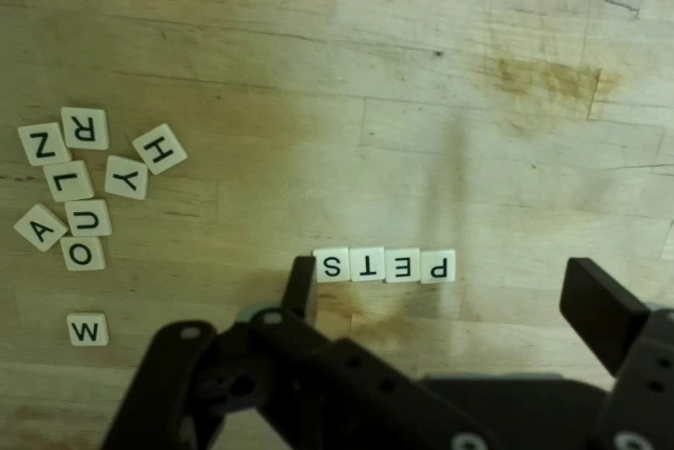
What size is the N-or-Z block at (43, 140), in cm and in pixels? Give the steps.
Actual size ≈ 1.8 cm
Endpoints: (40, 124), (48, 163)
Apparent size = √((48 − 40)² + (163 − 124)²) = 40 px
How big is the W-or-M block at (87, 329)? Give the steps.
Actual size ≈ 2.0 cm
Endpoints: (68, 330), (107, 329)
Apparent size = √((107 − 68)² + (330 − 329)²) = 39 px
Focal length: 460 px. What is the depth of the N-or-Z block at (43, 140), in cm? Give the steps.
Depth = focal length × actual size / apparent size = 460 × 1.8 / 40 = 20.7 cm
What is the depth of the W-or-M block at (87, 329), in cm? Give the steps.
Depth = focal length × actual size / apparent size = 460 × 2.0 / 39 = 23.6 cm
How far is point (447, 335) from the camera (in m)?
0.264
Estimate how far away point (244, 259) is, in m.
0.243
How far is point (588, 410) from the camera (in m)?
0.086
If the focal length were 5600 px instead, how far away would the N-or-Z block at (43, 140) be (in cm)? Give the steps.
Depth = focal length × actual size / apparent size = 5600 × 1.8 / 40 = 252.0 cm
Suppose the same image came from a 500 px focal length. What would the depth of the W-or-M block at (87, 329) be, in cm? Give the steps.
Depth = focal length × actual size / apparent size = 500 × 2.0 / 39 = 25.6 cm
